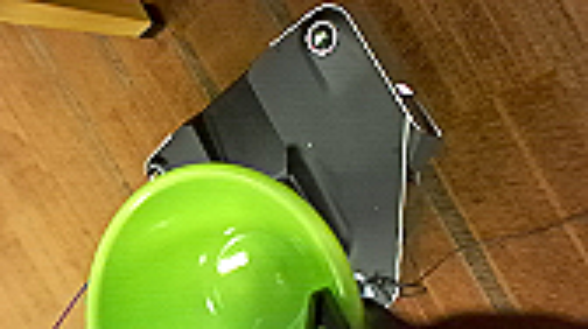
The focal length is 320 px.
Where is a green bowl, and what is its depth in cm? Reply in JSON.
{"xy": [222, 257], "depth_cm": 16.4}
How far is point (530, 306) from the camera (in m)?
0.799
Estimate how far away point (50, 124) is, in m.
1.412
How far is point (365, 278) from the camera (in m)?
0.584
